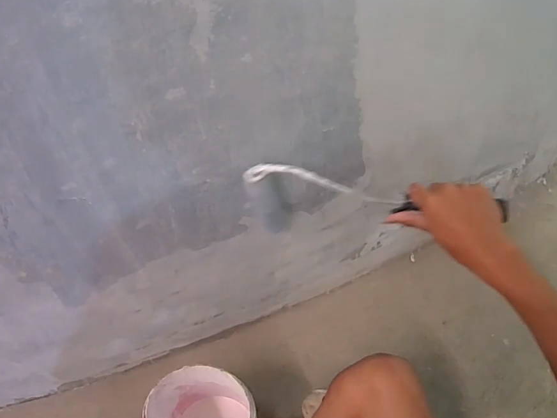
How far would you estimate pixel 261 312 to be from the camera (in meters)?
0.76

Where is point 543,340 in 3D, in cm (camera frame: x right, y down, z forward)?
(27.8, 13.8, 32.8)

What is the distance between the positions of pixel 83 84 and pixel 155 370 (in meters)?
0.62

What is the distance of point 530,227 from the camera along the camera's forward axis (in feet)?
2.91

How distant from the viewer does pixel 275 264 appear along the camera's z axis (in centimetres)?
66.8

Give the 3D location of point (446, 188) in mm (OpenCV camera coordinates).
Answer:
(185, -21, 407)

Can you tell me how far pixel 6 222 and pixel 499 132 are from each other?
83.1 cm

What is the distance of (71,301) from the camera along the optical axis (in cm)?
51.4

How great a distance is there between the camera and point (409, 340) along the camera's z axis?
0.74 meters

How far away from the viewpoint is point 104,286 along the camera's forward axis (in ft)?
1.72

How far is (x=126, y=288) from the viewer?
547mm

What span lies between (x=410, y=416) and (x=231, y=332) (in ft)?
1.39

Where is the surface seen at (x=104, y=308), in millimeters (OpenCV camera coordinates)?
(-269, 157, 558)

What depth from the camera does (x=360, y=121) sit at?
509mm

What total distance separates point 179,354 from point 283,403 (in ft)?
0.77

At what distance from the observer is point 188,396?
627 millimetres
